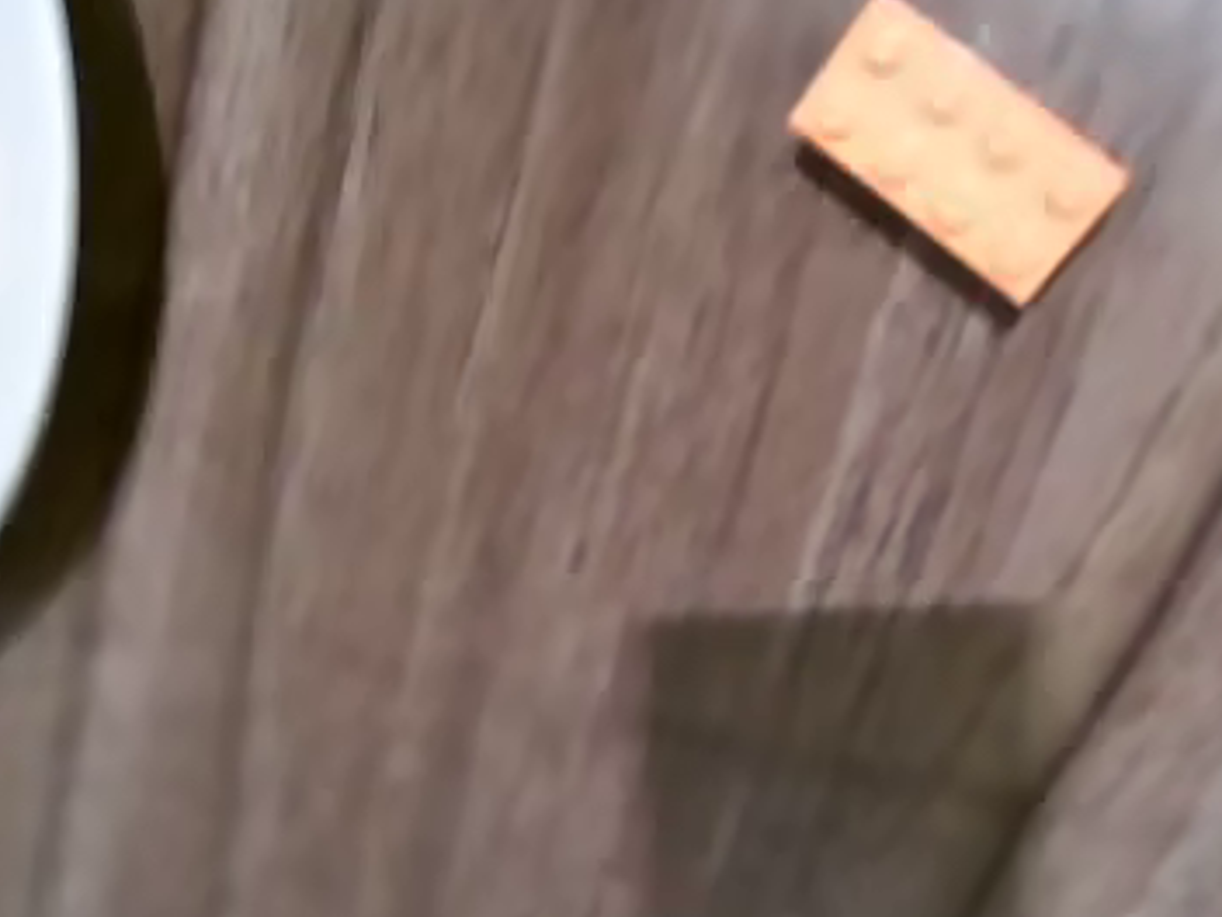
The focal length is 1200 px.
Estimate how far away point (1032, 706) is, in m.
0.158
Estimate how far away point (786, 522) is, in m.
0.164
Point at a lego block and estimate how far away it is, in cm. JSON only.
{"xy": [907, 109], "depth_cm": 13.0}
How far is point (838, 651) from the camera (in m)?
0.165
